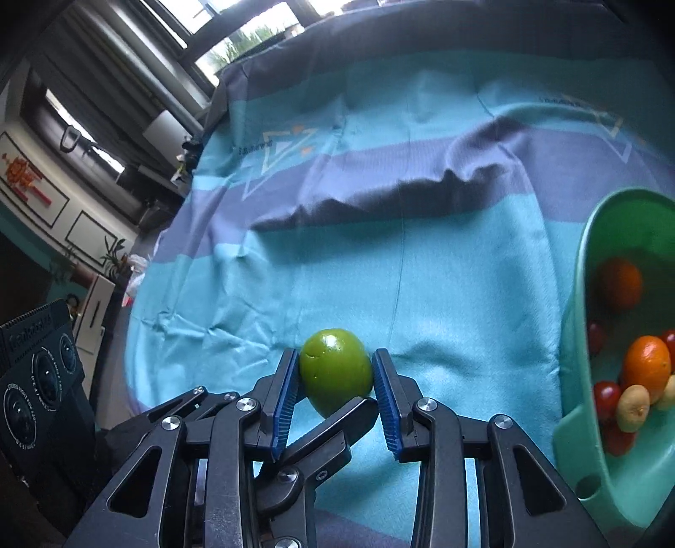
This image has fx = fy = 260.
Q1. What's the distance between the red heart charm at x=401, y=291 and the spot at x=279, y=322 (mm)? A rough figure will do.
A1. no red heart charm in view

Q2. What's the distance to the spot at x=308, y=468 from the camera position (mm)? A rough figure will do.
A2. 71

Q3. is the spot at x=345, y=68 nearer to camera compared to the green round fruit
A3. nope

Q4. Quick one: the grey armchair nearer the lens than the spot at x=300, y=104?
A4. not in this picture

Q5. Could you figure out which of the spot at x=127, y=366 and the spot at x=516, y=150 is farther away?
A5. spot at x=127, y=366

